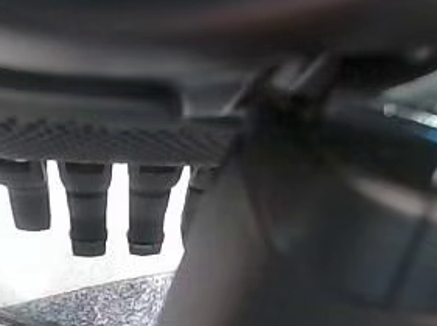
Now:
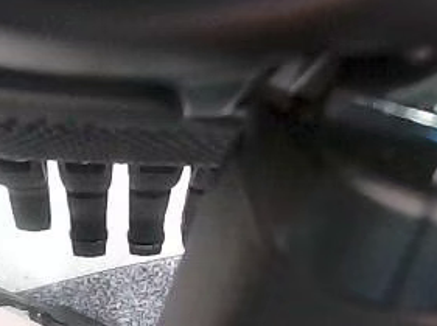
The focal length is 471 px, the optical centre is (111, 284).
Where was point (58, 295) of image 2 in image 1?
[45, 311]
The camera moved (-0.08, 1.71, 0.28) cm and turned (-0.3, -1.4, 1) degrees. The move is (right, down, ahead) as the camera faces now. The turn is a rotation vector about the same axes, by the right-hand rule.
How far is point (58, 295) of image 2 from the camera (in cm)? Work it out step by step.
Same point in image 1: (45, 311)
Lens distortion: small
Without the rotation = (45, 311) rotated by (0.3, 1.4, -1) degrees = (57, 309)
Disparity in y = 309 - 295 = 14 px
Pixels from centre = 309 - 284 = 25 px
Depth = (focal length * move down - pixels from centre * move ahead) / disparity = (471 * 1.71 - 25 * 0.28) / 14 = (805.41 - 7) / 14 = 798.41 / 14 = 57.0 cm
